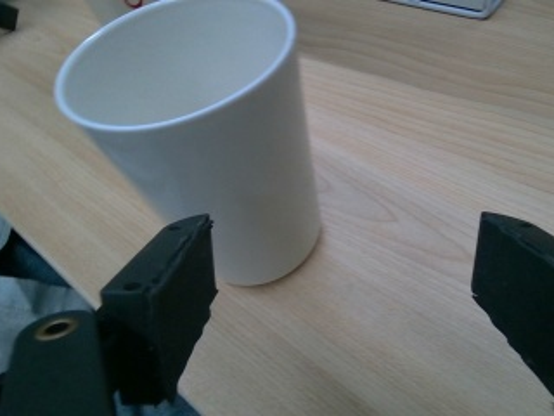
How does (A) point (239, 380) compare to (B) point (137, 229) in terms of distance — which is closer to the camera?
(A) point (239, 380)

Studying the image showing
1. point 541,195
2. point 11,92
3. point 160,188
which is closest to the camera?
point 160,188

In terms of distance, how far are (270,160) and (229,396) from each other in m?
0.095

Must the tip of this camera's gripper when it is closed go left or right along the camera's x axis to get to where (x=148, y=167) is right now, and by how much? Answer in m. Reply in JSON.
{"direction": "left", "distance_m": 0.058}

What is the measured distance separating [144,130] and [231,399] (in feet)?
0.355

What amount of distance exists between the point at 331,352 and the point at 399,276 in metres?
0.045

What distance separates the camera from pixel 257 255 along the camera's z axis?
159 millimetres

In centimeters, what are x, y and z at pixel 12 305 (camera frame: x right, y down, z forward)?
(-18.0, 6.7, 27.5)

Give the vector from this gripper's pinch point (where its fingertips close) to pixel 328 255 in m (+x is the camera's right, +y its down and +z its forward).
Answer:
(0.006, 0.016, 0.069)

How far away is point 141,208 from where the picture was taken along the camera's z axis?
0.222m

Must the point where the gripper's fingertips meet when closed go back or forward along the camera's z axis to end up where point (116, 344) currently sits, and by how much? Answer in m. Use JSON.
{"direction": "back", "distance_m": 0.046}

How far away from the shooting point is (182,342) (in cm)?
7.5

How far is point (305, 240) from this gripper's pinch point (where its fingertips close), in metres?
0.060

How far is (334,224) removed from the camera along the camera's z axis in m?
0.189

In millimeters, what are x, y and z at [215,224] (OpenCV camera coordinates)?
(-22, 6, 140)

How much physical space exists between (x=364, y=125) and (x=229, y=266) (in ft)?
0.401

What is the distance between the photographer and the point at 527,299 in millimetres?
70

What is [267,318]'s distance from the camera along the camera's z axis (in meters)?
0.167

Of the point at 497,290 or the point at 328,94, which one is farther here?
the point at 328,94

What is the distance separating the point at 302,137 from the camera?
13.9cm

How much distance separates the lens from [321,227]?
0.613ft

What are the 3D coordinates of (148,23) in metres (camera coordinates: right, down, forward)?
(-0.048, -0.069, 0.144)

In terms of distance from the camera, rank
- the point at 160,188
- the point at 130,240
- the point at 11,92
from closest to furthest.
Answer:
the point at 160,188 < the point at 130,240 < the point at 11,92

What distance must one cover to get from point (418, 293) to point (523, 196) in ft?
0.251

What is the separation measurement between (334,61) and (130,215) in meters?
0.173

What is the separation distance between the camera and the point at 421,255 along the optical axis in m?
0.170
